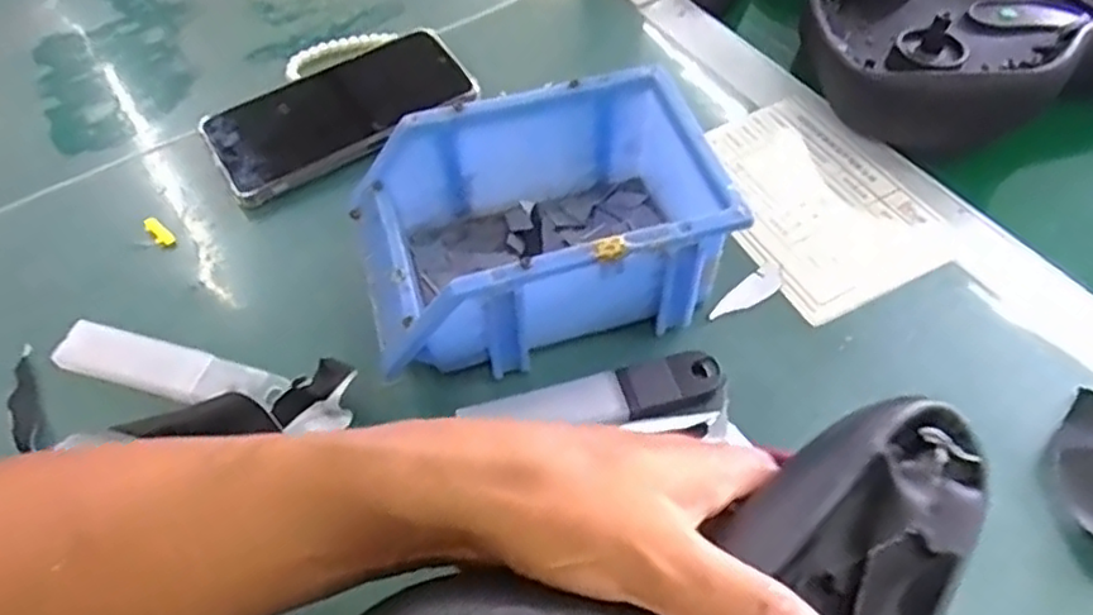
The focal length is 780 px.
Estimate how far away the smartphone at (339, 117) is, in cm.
49.4
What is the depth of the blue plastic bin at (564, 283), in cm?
39.8
